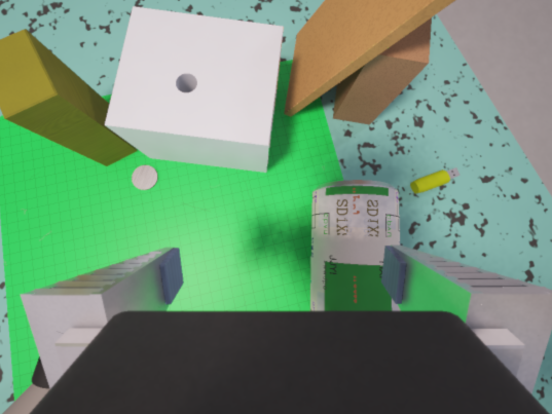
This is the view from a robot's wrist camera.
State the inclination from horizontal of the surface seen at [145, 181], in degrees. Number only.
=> 0
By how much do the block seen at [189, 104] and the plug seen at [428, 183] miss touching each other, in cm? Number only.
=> 14
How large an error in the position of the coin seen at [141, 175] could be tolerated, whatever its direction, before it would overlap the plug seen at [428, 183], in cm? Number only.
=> 24
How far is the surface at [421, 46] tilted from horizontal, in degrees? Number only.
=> 0
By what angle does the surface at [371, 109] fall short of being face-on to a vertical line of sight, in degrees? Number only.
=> 90
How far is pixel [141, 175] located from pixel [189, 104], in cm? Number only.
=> 10
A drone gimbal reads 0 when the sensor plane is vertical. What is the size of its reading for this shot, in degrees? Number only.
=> 82
